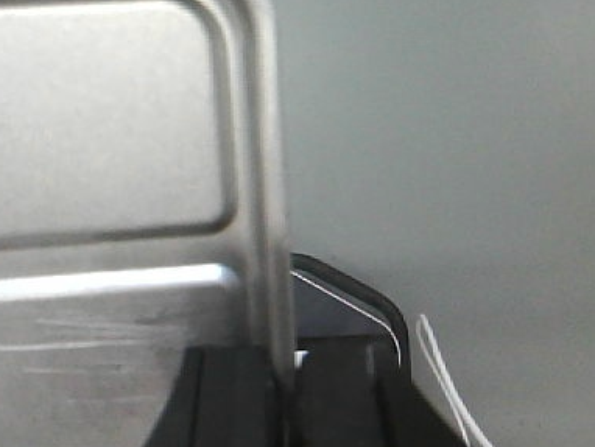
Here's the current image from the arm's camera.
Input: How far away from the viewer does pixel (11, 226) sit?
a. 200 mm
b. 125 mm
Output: b. 125 mm
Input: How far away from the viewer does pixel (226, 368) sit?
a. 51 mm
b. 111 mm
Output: b. 111 mm
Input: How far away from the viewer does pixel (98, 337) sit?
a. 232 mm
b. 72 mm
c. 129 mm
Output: c. 129 mm
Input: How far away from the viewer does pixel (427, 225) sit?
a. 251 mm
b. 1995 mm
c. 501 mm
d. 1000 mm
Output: d. 1000 mm
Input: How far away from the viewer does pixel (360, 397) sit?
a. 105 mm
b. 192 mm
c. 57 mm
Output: a. 105 mm
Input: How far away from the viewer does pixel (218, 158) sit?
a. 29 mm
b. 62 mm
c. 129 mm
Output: c. 129 mm
